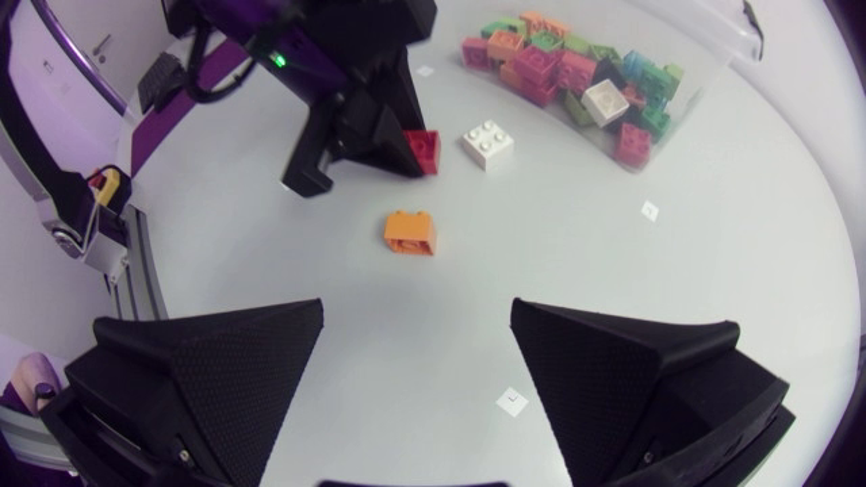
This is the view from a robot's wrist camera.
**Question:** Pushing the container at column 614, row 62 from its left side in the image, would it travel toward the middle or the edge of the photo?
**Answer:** The edge.

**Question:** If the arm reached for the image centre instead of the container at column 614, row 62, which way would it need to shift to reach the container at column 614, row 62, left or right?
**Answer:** Right.

